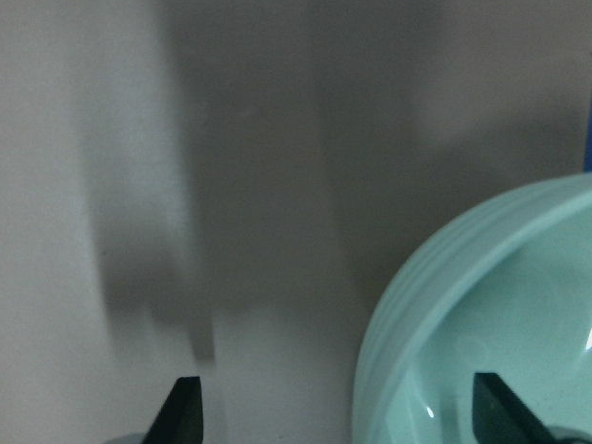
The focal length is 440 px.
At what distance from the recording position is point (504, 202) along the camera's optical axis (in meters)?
0.162

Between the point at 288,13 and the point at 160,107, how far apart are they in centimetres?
5.0

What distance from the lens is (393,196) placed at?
16.1 centimetres

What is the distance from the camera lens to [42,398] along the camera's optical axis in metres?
0.162

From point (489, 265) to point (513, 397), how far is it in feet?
0.161

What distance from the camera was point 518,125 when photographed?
162mm

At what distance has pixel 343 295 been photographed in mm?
166

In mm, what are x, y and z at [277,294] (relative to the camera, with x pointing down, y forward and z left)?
(27, 163, 7)

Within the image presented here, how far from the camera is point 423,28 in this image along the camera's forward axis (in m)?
0.148

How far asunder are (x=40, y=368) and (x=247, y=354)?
7.4 centimetres

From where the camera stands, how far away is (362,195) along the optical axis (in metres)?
0.159

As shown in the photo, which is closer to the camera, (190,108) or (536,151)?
(190,108)

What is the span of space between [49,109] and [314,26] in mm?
87

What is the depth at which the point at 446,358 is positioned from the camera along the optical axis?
0.171 meters

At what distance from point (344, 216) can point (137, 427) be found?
0.370 feet

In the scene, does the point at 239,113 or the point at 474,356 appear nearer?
the point at 239,113

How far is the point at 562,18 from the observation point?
15.4 cm

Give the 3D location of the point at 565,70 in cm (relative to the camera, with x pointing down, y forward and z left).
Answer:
(-5.4, 15.9, -9.7)

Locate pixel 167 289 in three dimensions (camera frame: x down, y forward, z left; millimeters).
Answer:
(24, 158, 46)

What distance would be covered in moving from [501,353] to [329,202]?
3.61 inches

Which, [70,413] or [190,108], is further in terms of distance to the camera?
[70,413]
